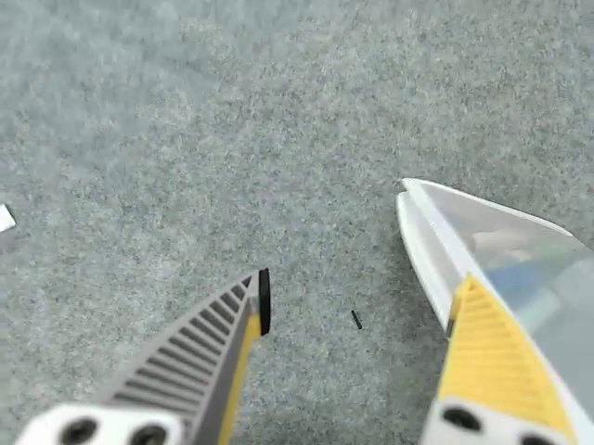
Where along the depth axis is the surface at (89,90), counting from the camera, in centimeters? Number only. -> 24.9
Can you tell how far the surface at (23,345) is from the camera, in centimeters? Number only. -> 23.7
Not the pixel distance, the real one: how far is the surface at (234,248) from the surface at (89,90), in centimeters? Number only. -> 12.6
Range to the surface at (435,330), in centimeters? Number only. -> 27.2
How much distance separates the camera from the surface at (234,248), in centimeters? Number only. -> 25.6
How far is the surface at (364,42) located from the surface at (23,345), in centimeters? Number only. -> 27.1
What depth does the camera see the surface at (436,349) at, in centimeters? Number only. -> 27.1
